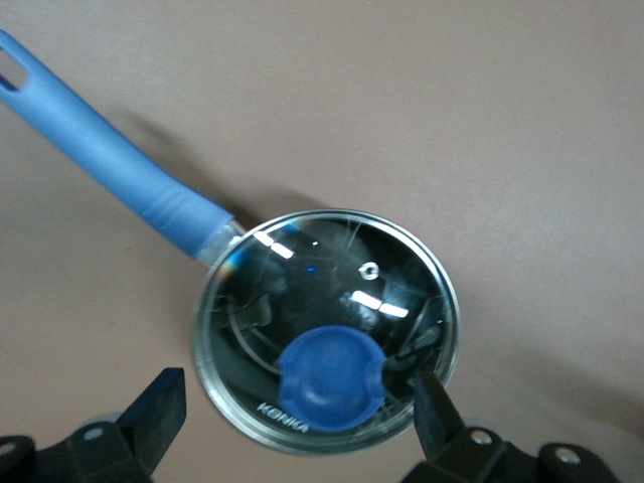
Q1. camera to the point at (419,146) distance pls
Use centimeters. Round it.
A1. 32 cm, roughly.

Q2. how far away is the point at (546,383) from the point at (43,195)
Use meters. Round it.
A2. Just about 0.46 m.

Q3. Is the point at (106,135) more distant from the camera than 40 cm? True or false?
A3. false

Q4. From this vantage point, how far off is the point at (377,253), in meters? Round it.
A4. Approximately 0.24 m.

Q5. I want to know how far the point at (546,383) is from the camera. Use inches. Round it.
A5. The camera is 14 in from the point at (546,383).

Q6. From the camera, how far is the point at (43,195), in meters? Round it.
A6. Looks like 0.30 m.

